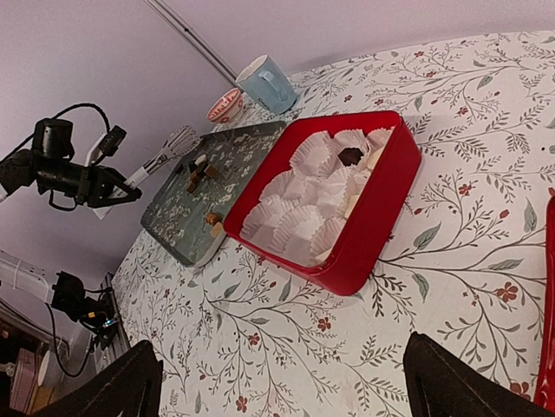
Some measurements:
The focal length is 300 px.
Which one is less deep in the scene, the spot at 255,402 or the spot at 480,294? Format: JSON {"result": "spot at 480,294"}
Is the spot at 499,25 or the spot at 427,234 the nearer one? Format: JSON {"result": "spot at 427,234"}
What's the depth to the spot at 473,143 in millimetres? Format: JSON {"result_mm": 255}
The spot at 290,135 is how far from the camera in millimetres? Format: JSON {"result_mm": 402}
